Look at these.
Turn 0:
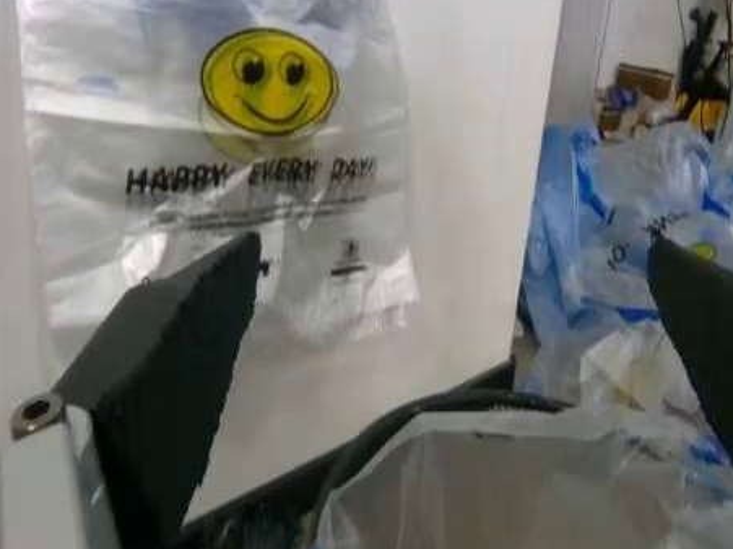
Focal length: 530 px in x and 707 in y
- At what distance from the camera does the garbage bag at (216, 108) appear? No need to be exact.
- 397 mm.
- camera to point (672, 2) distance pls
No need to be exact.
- 3660 mm.
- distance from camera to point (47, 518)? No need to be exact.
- 66 mm.
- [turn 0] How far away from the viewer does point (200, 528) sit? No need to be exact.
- 537 mm.
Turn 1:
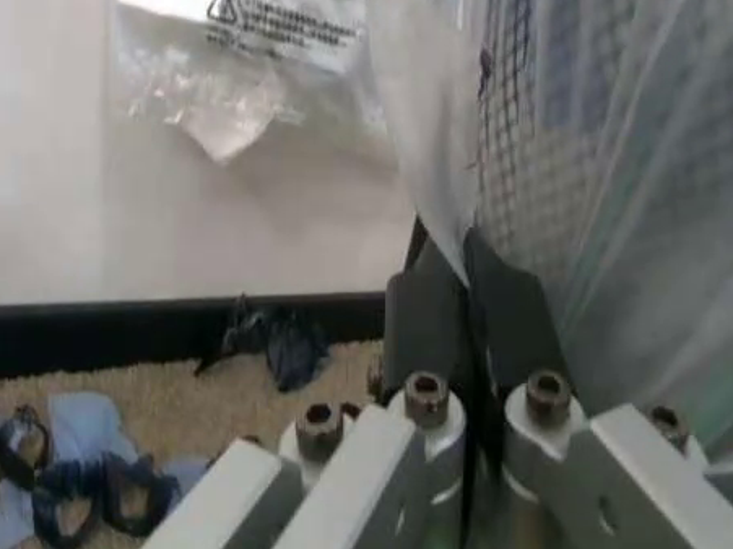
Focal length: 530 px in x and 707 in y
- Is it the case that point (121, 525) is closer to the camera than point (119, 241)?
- Yes.
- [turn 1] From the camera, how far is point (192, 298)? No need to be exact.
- 497 mm.
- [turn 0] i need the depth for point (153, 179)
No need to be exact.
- 385 mm.
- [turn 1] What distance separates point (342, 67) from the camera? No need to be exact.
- 393 mm.
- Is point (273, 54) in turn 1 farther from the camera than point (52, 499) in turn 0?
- Yes.
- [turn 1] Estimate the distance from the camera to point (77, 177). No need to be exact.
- 405 mm.
